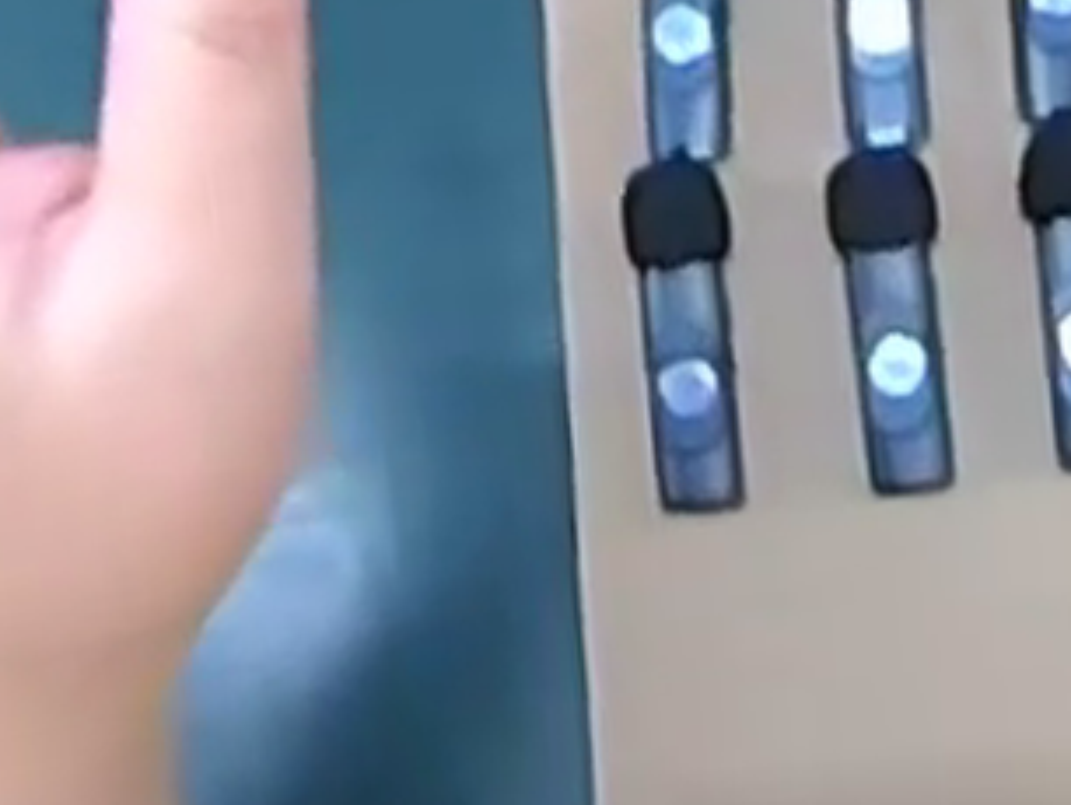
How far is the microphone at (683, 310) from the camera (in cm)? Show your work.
Opposite edges: (669, 156), (703, 513)
Real span across the view ≈ 6.6 cm
Span in the image = √((703 − 669)² + (513 − 156)²) = 359 px
Focal length ≈ 2700 px
Distance from the camera = focal length × real span ÷ span in the image = 2700 × 6.6 ÷ 359 = 49.6 cm
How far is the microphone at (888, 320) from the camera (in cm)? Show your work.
Opposite edges: (877, 148), (899, 493)
Real span across the view ≈ 6.4 cm
Span in the image = √((899 − 877)² + (493 − 148)²) = 346 px
Distance from the camera = focal length × real span ÷ span in the image = 2700 × 6.4 ÷ 346 = 49.9 cm
